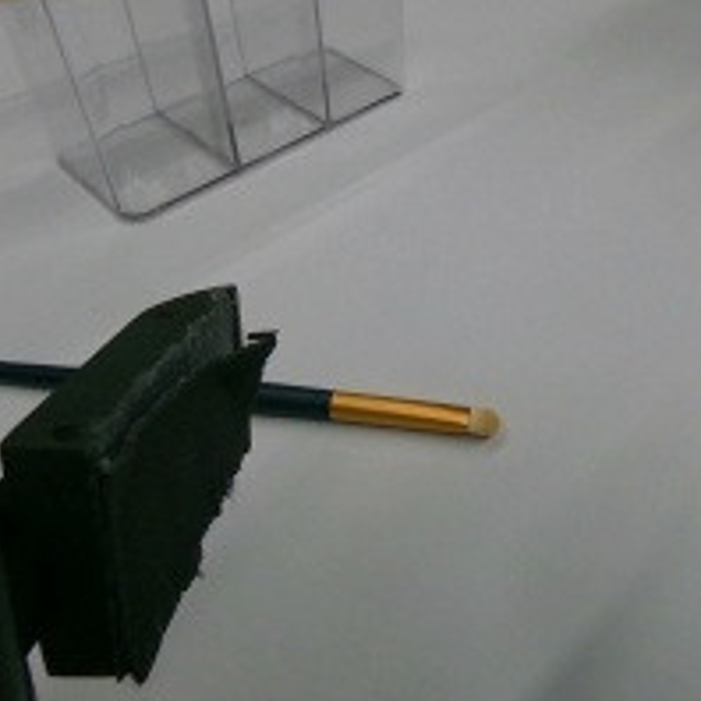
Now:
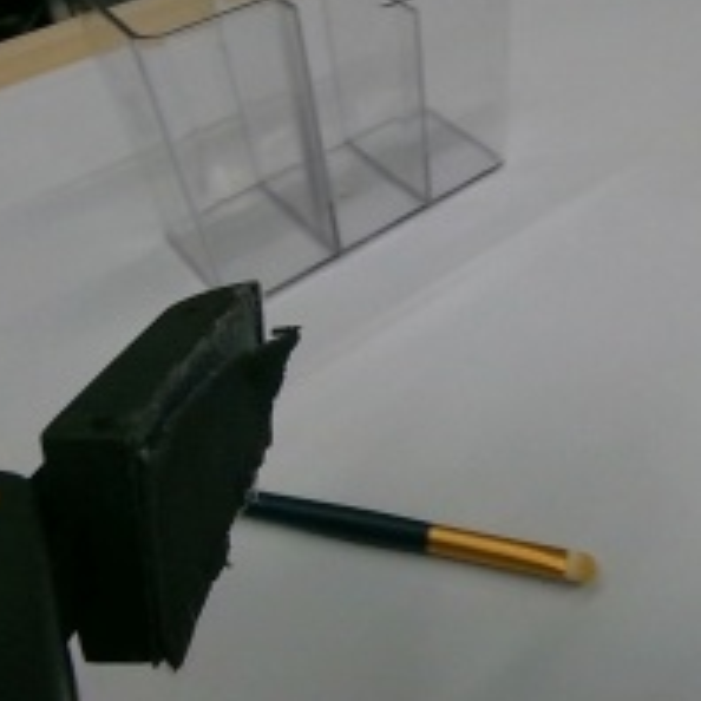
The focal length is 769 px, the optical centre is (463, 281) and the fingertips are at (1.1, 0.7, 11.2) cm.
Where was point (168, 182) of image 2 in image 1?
[65, 110]
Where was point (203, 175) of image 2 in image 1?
[103, 103]
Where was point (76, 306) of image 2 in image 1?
out of view
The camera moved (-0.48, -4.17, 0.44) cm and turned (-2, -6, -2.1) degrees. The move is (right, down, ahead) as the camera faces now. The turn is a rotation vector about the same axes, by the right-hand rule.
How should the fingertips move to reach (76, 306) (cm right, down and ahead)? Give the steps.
Match in image 1: out of view, so can't triangulate
Depth: about 26.2 cm
Right of the camera = (x - centre x) * depth / focal length = (76 - 463) * 26.2 / 769 = -13.2 cm
Down from the camera = (y - centre y) * depth / focal length = (306 - 281) * 26.2 / 769 = 0.9 cm
Offset = (right, down, depth) - fingertips = (-13.2, 0.9, 26.2) - (1.1, 0.7, 11.2) = (-14.3, 0.2, 15.0) cm
Would closing now pinch that exact spot? no
